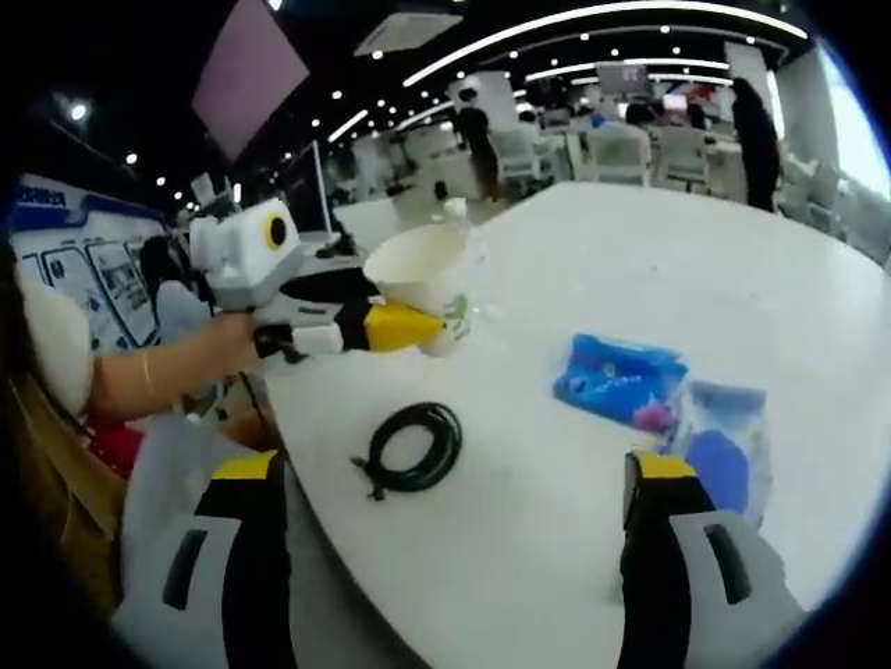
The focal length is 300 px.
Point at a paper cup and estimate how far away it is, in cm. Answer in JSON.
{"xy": [419, 268], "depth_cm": 19.4}
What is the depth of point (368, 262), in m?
0.190
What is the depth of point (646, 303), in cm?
35.7
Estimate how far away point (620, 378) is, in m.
0.261
